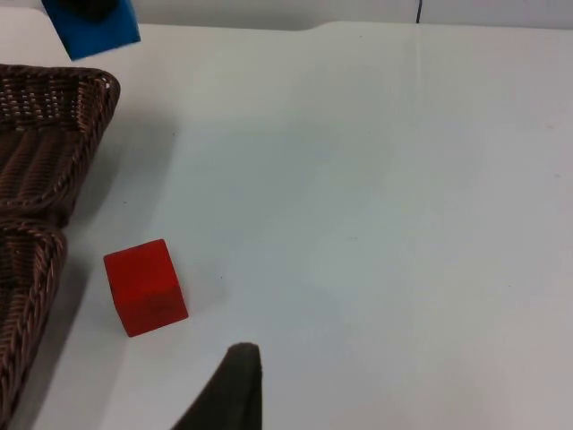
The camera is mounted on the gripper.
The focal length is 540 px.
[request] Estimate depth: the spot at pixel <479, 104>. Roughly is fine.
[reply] 609 millimetres
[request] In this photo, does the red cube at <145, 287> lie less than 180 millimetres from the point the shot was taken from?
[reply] Nope
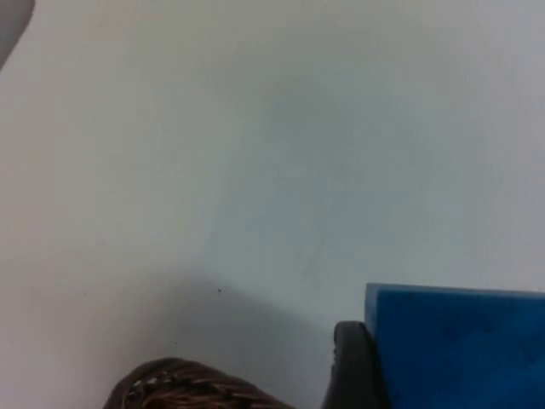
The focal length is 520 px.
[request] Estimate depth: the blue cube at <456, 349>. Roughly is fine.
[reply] 102 millimetres
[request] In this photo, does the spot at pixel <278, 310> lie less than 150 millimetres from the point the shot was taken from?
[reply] Nope
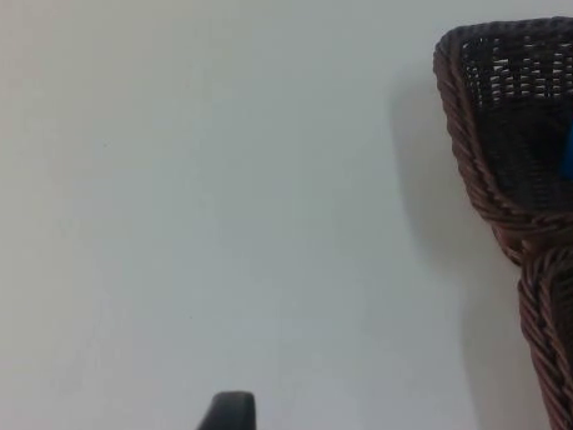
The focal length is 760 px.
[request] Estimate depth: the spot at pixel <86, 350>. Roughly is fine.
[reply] 452 millimetres
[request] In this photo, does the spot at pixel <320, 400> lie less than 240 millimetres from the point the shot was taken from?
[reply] Nope
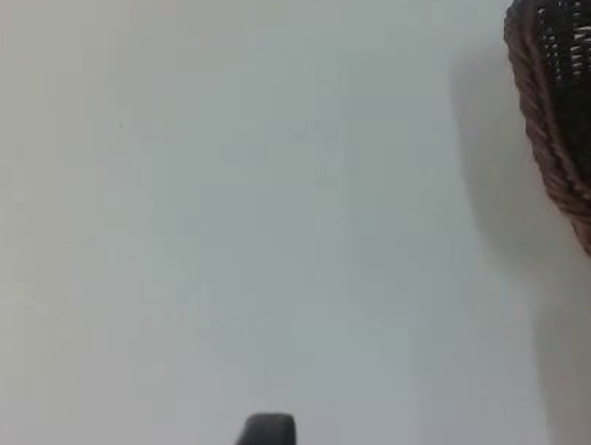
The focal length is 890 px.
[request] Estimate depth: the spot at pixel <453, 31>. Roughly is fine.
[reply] 618 millimetres
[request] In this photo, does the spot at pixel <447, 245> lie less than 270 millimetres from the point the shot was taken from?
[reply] Nope
